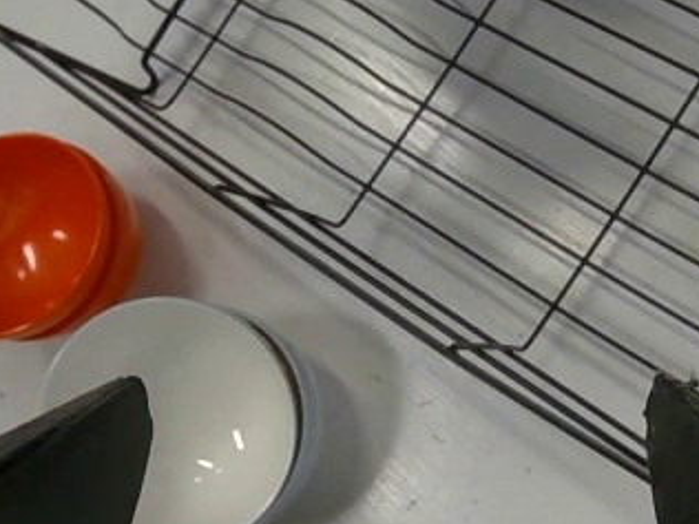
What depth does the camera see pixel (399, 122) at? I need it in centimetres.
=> 47.7 cm
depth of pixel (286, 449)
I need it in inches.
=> 16.1 in
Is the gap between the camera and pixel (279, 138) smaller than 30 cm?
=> Nope
